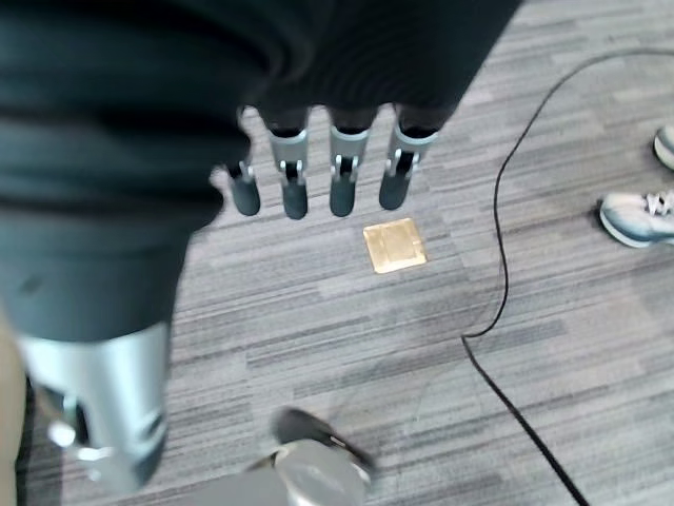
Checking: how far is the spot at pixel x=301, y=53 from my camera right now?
2.5 inches
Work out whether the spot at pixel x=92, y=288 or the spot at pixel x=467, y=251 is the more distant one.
the spot at pixel x=467, y=251
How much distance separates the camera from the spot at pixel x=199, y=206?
2.6 inches
